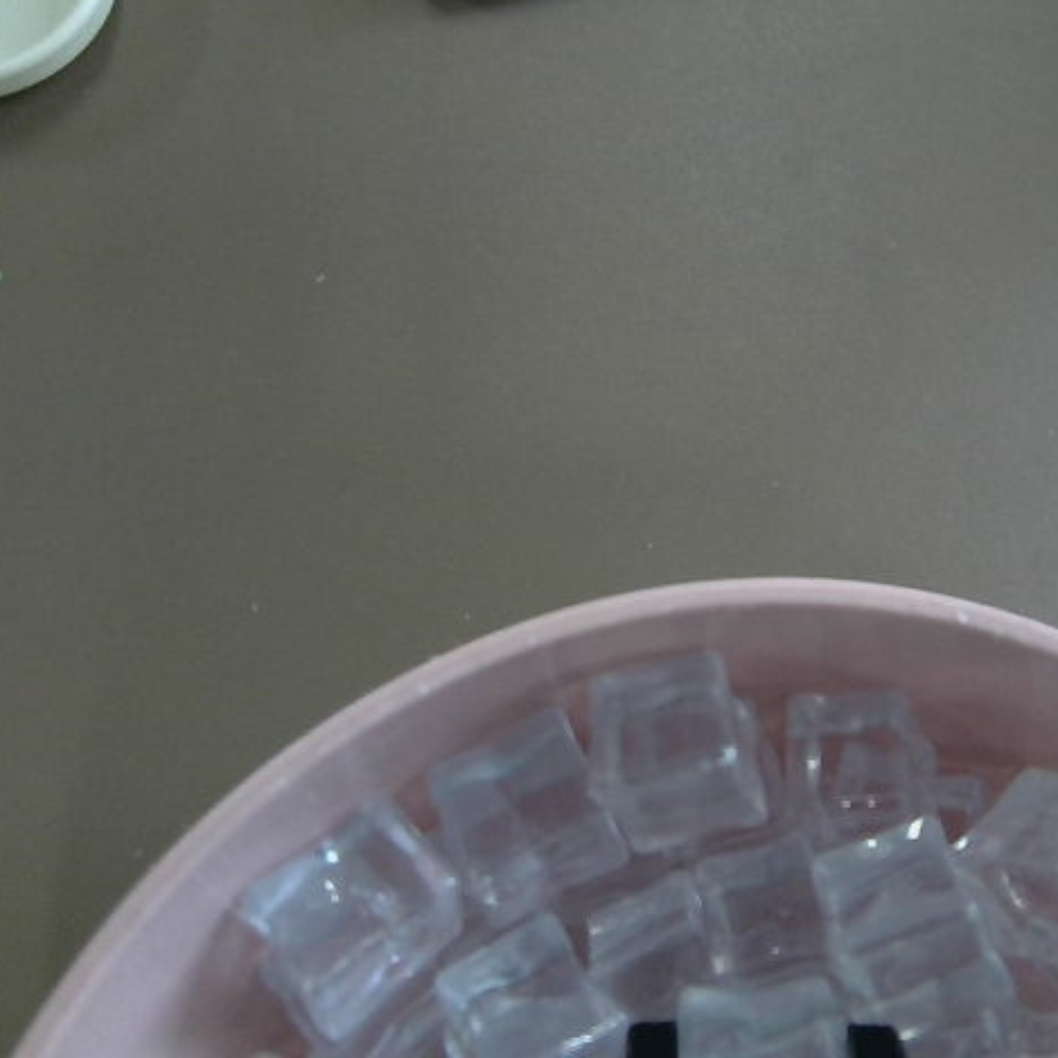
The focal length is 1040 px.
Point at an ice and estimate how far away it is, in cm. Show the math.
Pixel: (357, 912)
Edges: (305, 854), (403, 987)
Apparent size = sqrt((403 - 305)**2 + (987 - 854)**2) = 165 px
Physical size ~ 2.4 cm
Distance = focal length * physical size / apparent size = 1040 * 2.4 / 165 = 15.1 cm
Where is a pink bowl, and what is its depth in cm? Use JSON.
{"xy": [1009, 691], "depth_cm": 15.1}
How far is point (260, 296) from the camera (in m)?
0.238
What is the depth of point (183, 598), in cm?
22.3
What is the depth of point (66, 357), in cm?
23.1
